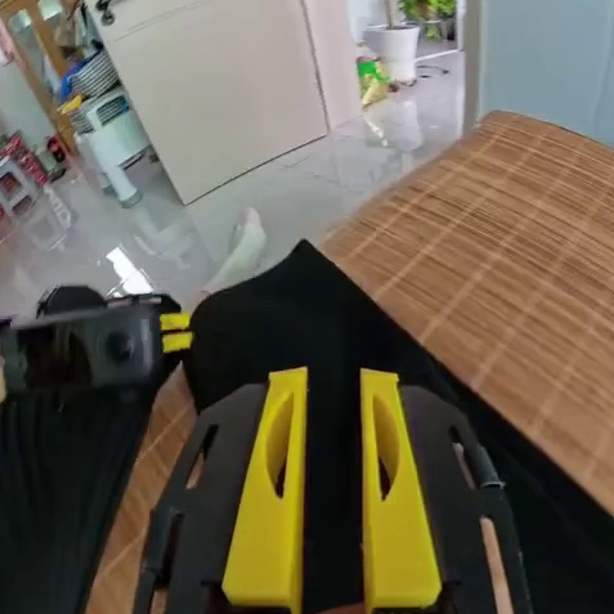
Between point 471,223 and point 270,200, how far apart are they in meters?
1.557

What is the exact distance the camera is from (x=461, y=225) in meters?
0.456

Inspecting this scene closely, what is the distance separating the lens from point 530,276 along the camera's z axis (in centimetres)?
38.0

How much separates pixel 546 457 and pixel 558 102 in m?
1.402

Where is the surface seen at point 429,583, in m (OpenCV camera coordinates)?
(0.022, 0.050, 0.050)

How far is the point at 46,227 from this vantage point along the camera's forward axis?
2579mm

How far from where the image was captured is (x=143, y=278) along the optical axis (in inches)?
68.60

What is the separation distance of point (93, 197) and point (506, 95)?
282.5cm

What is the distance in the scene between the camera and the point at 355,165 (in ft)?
6.403

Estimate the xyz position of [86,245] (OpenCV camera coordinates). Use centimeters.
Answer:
(-142.4, -46.1, 214.1)

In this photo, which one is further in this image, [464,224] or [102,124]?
[102,124]

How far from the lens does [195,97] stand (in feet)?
5.765

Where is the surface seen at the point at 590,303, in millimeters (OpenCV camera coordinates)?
(323, -22, 339)

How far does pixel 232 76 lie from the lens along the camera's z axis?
5.856ft

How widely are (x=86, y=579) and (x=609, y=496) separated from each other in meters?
0.592

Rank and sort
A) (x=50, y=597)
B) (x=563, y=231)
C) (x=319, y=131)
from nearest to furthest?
(x=50, y=597) < (x=563, y=231) < (x=319, y=131)

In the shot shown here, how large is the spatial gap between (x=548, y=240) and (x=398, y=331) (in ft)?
0.842

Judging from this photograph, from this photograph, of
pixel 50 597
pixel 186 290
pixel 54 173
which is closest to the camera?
pixel 50 597

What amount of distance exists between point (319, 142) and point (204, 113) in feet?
2.429

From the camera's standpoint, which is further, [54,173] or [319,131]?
[54,173]

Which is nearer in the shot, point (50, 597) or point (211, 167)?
point (50, 597)

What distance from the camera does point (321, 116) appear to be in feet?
7.175

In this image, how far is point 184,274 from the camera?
167.2cm
